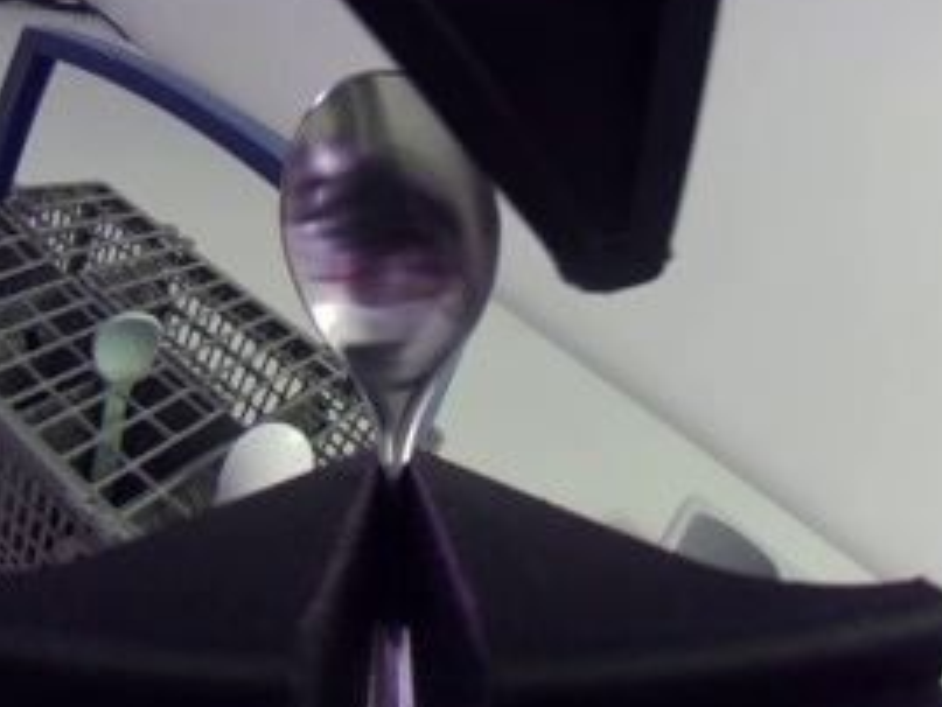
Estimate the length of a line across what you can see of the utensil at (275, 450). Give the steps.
True size ≈ 2.8 cm
Opposite edges: (223, 472), (308, 438)
Size in the image = √((308 − 223)² + (472 − 438)²) = 92 px
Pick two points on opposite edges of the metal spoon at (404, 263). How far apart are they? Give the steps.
True size ≈ 2.6 cm
Opposite edges: (310, 307), (494, 222)
Size in the image = √((494 − 310)² + (307 − 222)²) = 203 px
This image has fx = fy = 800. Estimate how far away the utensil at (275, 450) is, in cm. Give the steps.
Distance = focal length × true size / size in the image = 800 × 2.8 / 92 = 24.3 cm
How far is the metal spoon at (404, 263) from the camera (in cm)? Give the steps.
Distance = focal length × true size / size in the image = 800 × 2.6 / 203 = 10.2 cm
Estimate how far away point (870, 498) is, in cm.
62.5
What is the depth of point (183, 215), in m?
0.649
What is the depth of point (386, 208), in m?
0.099
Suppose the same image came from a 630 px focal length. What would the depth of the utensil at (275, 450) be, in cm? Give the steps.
Distance = focal length × true size / size in the image = 630 × 2.8 / 92 = 19.2 cm
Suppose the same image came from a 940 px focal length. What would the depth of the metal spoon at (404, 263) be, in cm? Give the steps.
Distance = focal length × true size / size in the image = 940 × 2.6 / 203 = 12.0 cm
